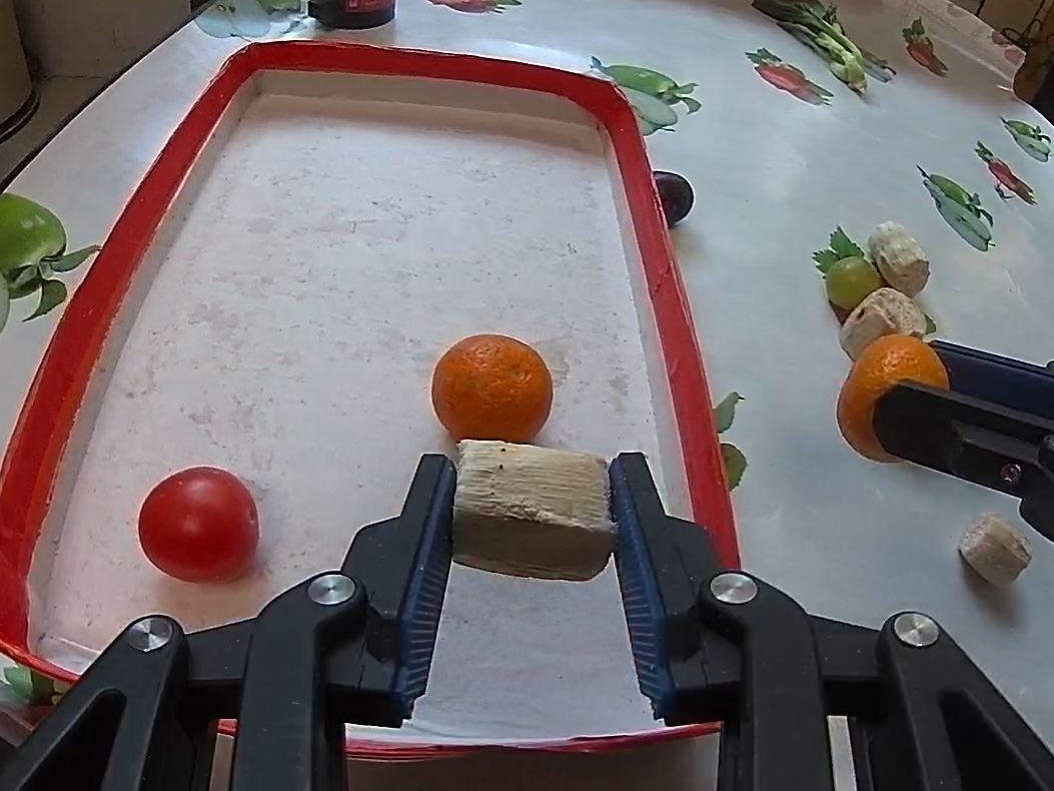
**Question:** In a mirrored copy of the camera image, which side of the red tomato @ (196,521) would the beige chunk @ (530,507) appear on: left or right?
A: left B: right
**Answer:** A

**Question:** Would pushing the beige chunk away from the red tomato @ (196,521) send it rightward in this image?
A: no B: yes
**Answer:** B

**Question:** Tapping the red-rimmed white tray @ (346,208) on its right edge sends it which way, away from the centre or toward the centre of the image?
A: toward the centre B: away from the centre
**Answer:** B

